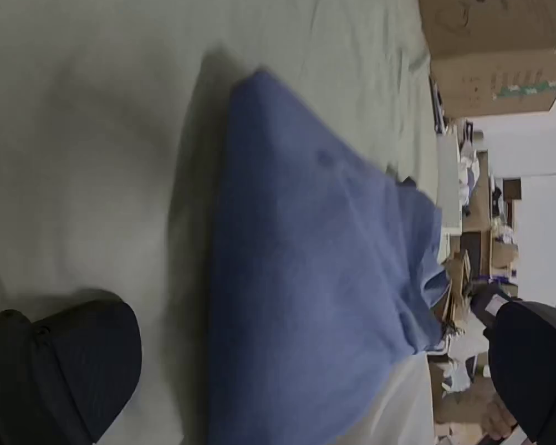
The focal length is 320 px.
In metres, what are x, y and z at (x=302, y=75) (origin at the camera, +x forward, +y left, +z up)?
(0.172, -0.014, 0.087)

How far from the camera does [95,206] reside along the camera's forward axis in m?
0.084

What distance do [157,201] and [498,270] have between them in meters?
2.768

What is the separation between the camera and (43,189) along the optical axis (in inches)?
2.75

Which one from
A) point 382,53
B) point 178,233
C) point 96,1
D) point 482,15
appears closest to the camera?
point 96,1

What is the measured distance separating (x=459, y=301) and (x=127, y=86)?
6.523ft

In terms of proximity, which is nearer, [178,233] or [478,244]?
[178,233]

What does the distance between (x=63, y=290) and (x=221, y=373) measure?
73 mm

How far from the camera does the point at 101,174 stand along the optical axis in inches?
3.31

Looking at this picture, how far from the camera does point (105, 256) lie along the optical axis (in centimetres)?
8.8

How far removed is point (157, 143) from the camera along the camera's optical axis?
0.327ft

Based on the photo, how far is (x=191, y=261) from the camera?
117 millimetres

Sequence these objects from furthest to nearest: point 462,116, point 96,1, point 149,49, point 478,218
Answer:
point 478,218
point 462,116
point 149,49
point 96,1

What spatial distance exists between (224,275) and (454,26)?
999 mm

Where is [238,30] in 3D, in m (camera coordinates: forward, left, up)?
(0.124, 0.021, 0.086)

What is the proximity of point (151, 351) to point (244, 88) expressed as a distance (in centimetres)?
10.7

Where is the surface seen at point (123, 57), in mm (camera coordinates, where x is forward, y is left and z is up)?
(83, 51, 49)

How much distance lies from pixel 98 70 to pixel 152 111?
23 mm

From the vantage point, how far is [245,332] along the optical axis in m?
0.122

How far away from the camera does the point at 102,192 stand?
0.085 metres

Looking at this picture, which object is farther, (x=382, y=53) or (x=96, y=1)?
(x=382, y=53)

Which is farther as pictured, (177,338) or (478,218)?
(478,218)

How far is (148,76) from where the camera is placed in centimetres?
9.2
